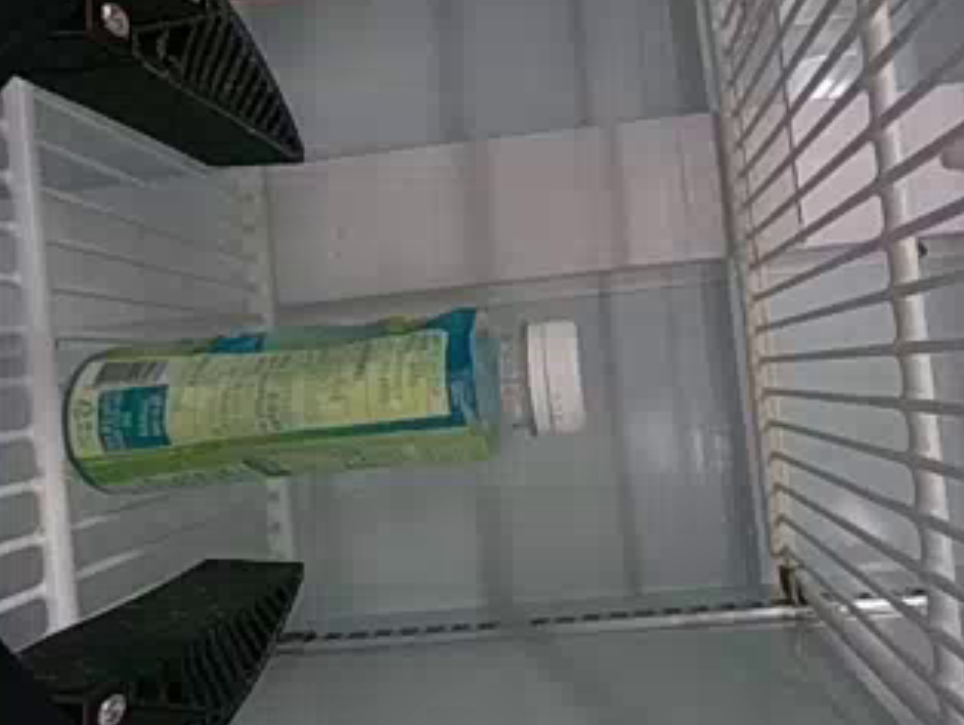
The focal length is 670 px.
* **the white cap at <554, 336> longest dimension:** 3.7 centimeters
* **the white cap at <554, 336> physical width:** 1.8 centimeters
